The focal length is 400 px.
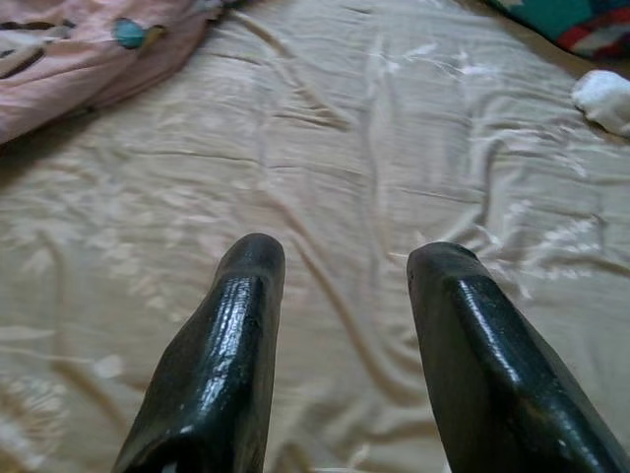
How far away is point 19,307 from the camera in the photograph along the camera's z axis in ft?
1.14

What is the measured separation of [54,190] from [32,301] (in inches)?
5.36

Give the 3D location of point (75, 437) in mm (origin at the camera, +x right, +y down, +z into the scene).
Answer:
(-179, 149, 294)

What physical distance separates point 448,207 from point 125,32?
1.519 feet

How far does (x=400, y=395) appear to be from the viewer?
12.77 inches

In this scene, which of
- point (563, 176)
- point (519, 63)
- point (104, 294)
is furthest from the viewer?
point (519, 63)

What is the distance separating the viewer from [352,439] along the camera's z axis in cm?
30.3

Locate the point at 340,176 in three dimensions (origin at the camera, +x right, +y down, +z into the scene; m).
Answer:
(0.030, -0.071, 0.476)

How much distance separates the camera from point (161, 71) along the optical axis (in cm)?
55.9

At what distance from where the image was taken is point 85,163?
1.501 feet

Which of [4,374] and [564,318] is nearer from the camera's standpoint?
[4,374]

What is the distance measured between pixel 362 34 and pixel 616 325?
559 millimetres

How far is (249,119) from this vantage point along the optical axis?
0.53 meters

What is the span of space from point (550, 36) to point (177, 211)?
67.6 centimetres

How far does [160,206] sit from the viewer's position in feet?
1.41

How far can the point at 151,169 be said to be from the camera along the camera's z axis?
1.508ft

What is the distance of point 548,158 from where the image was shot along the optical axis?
524mm

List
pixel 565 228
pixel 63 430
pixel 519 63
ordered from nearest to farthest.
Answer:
pixel 63 430
pixel 565 228
pixel 519 63

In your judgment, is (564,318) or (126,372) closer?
(126,372)

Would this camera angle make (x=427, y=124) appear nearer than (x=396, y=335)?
No

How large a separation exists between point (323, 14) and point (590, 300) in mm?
611

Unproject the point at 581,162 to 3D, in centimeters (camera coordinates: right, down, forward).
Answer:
(35.6, -9.9, 52.3)

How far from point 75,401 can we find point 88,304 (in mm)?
85
